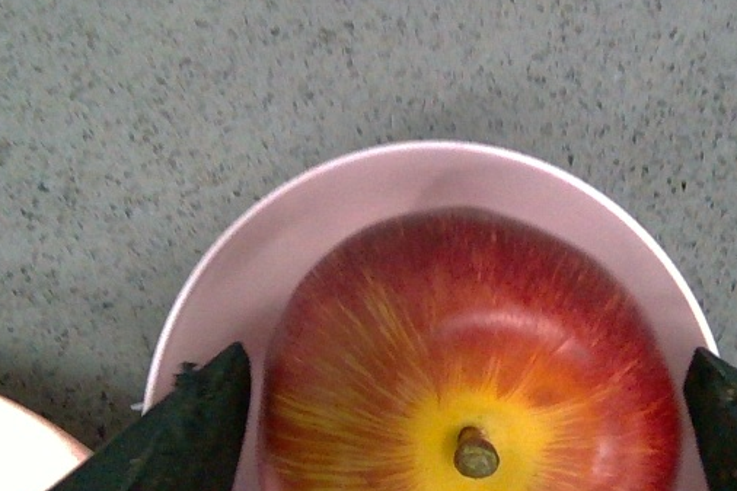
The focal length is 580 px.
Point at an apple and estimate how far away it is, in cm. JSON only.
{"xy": [471, 450], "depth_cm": 8.3}
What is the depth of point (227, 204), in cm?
17.7
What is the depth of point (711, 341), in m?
0.114
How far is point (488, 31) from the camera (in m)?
0.194
